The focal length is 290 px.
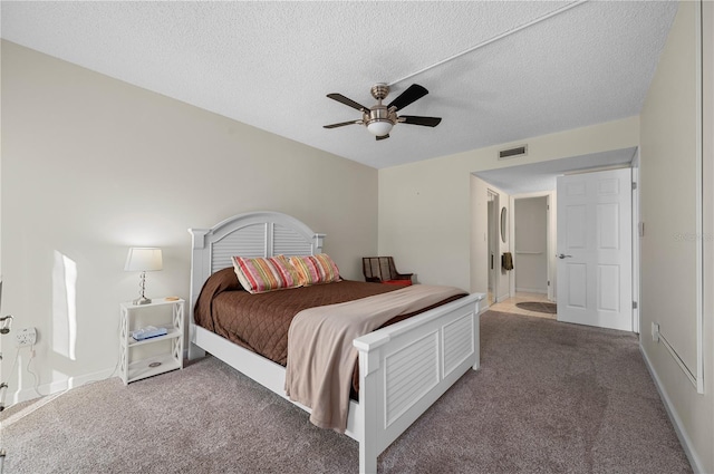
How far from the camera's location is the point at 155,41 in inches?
79.5

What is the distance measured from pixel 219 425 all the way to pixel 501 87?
3303 mm

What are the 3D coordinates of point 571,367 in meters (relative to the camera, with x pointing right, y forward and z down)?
(1.90, 2.60, 1.16)

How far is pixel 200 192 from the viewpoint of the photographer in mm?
2977

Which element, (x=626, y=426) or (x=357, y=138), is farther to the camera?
(x=357, y=138)

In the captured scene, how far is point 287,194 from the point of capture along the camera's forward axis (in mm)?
3795

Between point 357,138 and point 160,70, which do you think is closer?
point 160,70

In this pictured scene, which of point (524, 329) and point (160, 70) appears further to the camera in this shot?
point (524, 329)

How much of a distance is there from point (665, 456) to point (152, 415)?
116 inches

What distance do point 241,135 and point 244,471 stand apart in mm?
3054

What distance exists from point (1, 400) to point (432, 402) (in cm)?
283

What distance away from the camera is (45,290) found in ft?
7.00

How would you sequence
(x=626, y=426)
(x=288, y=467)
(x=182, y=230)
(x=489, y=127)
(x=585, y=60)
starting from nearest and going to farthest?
(x=288, y=467)
(x=626, y=426)
(x=585, y=60)
(x=182, y=230)
(x=489, y=127)

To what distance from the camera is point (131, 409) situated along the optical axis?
194 cm

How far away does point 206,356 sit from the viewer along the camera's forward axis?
2852 millimetres

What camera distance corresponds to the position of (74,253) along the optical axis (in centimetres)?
226

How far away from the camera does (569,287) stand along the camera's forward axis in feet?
13.2

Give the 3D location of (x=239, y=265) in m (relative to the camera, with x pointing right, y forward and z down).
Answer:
(-1.11, 2.77, 0.27)

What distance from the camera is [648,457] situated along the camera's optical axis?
5.00ft

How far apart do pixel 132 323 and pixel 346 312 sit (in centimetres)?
208

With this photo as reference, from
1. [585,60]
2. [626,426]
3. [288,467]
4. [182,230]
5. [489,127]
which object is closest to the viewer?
[288,467]

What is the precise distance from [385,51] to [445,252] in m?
3.14

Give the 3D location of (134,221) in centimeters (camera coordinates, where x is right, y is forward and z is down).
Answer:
(-193, 255, -14)
